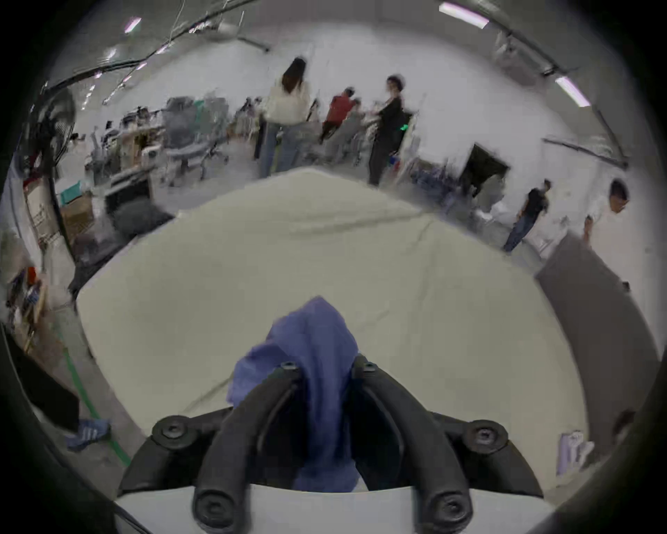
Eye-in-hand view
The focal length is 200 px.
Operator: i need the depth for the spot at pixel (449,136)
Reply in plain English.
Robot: The spot at pixel (449,136) is at a depth of 182.1 inches.
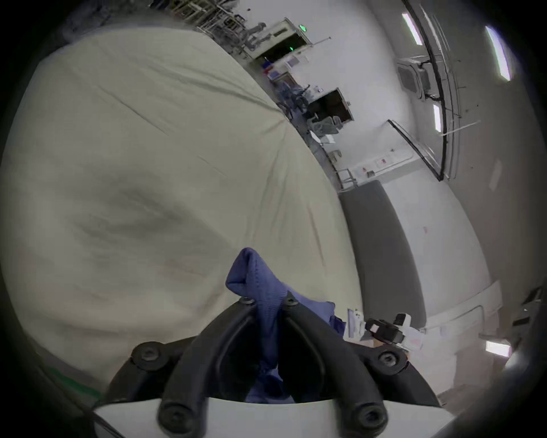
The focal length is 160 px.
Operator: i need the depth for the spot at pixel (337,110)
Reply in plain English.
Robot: The spot at pixel (337,110) is at a depth of 216.1 inches.
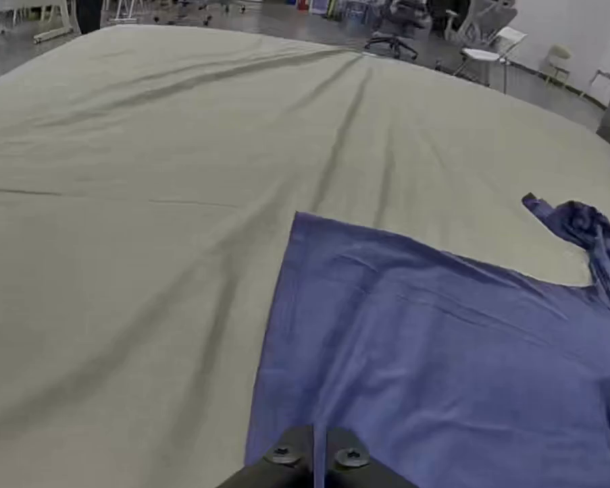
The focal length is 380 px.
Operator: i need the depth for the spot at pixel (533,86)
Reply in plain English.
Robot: The spot at pixel (533,86) is at a depth of 204.5 inches.
